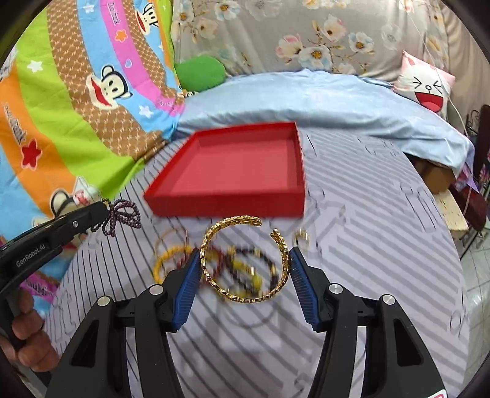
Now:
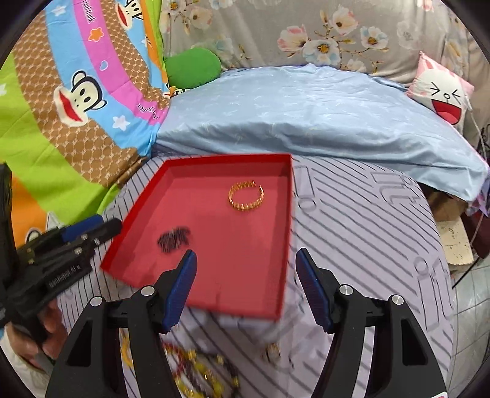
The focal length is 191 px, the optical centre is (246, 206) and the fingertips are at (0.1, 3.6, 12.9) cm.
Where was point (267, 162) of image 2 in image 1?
[277, 128]
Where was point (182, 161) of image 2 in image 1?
[209, 132]
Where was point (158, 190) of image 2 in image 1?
[189, 153]
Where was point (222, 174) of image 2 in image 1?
[242, 141]
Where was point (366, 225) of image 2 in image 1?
[356, 165]
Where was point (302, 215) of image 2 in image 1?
[307, 160]
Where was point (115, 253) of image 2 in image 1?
[156, 189]
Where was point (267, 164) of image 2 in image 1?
[277, 130]
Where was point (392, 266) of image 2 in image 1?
[380, 187]
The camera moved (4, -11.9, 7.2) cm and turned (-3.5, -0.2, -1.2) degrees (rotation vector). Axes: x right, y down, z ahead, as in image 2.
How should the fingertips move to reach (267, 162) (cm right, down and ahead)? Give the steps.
Same point in image 1: (277, 128)
Lens distortion: too large to triangulate
Depth ≈ 30.9 cm
Right of the camera ≈ 3.5 cm
Down from the camera ≈ -7.3 cm
Offset = (right, down, depth) − fingertips = (3.5, -7.3, 30.9) − (0.1, 3.6, 12.9) = (3.4, -10.9, 18.0) cm
Between the fingers? no
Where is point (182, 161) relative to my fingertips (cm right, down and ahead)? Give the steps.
Same point in image 1: (209, 132)
Lens distortion: too large to triangulate
Depth ≈ 33.8 cm
Right of the camera ≈ -11.9 cm
Down from the camera ≈ -8.4 cm
Offset = (right, down, depth) − fingertips = (-11.9, -8.4, 33.8) − (0.1, 3.6, 12.9) = (-12.0, -12.0, 20.9) cm
Between the fingers? no
